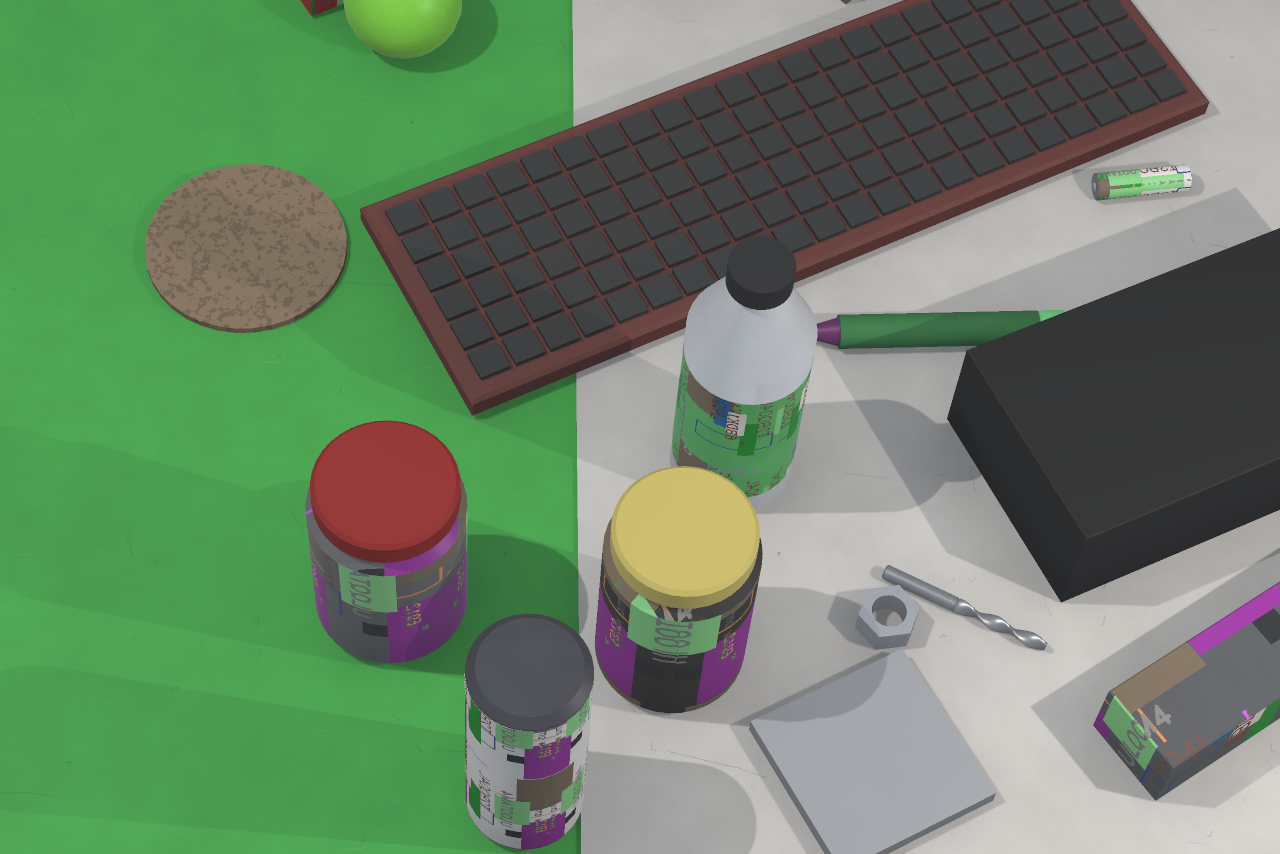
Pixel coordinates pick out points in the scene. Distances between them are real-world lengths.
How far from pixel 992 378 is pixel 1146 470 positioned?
8.4cm

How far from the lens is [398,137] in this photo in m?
1.403

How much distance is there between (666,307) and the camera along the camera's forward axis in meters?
1.337

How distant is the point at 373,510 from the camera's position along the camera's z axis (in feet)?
3.803

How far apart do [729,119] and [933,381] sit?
0.179m

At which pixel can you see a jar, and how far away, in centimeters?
(388, 541), 115.2 centimeters

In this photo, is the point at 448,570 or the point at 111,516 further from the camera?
the point at 111,516

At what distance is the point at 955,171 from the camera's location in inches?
54.60

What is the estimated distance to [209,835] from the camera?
119.7 cm

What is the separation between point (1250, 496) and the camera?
127.6 centimetres

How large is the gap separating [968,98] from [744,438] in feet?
0.923

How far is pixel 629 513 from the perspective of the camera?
1.156 metres

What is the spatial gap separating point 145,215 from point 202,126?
0.063 m

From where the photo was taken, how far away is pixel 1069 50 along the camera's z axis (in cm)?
143.3

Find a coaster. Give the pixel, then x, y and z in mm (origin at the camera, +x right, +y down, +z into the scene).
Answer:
(246, 248), at (-199, -90, 1356)

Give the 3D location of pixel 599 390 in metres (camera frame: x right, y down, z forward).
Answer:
(-0.020, -0.018, 1.326)

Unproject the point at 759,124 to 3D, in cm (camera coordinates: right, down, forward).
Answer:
(6.2, -15.7, 139.6)

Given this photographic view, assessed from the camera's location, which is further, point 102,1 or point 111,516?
point 102,1

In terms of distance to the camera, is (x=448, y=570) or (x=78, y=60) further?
(x=78, y=60)
